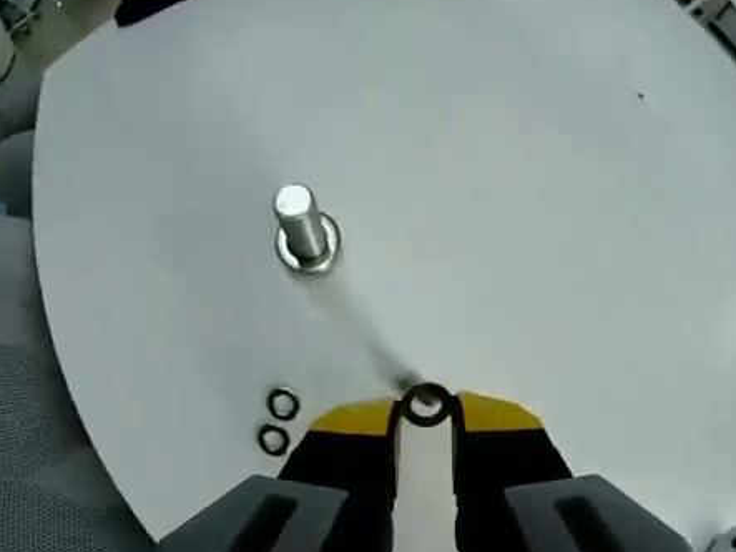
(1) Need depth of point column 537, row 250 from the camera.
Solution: About 0.211 m.
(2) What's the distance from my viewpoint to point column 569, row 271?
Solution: That's 0.208 m.
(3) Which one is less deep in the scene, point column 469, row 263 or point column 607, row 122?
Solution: Point column 469, row 263 is closer to the camera.
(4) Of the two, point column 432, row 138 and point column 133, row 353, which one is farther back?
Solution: Point column 432, row 138 is the more distant one.
